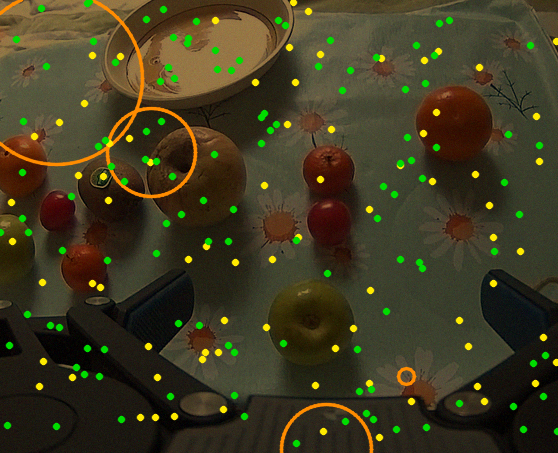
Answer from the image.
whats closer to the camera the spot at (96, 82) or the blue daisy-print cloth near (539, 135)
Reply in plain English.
In this photo, of the spot at (96, 82) and the blue daisy-print cloth near (539, 135), the one closer to the camera is the blue daisy-print cloth near (539, 135).
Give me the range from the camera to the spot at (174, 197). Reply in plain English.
Along the camera's viewing axis, the spot at (174, 197) is 0.296 m out.
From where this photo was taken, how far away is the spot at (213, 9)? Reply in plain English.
The z-distance from the camera to the spot at (213, 9) is 0.461 m.
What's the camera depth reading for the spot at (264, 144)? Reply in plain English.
The range from the camera to the spot at (264, 144) is 0.372 m.
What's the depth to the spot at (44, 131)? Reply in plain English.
Relative to the camera, the spot at (44, 131) sits at a depth of 0.416 m.
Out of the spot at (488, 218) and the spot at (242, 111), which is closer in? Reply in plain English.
Of the spot at (488, 218) and the spot at (242, 111), nearest the camera position is the spot at (488, 218).
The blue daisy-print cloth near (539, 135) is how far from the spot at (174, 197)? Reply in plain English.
A straight line from the spot at (174, 197) to the blue daisy-print cloth near (539, 135) would be 0.305 m long.
